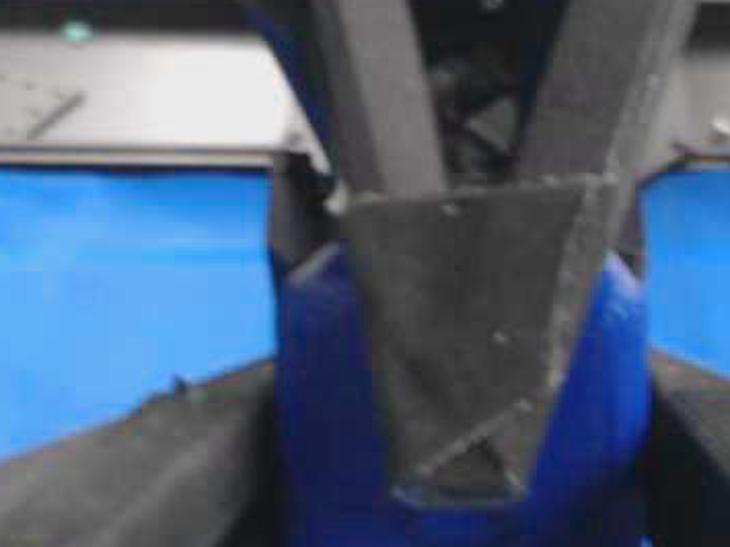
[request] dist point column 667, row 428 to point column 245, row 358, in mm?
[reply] Around 438mm, point to point.
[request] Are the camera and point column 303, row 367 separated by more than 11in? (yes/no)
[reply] No.
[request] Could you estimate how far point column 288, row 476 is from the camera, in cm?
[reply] Maybe 13.4cm.
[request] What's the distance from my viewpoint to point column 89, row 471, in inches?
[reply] Looks like 4.5in.
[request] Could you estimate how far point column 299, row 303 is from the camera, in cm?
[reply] Close to 13.2cm.
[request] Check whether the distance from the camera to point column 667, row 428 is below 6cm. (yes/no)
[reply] No.
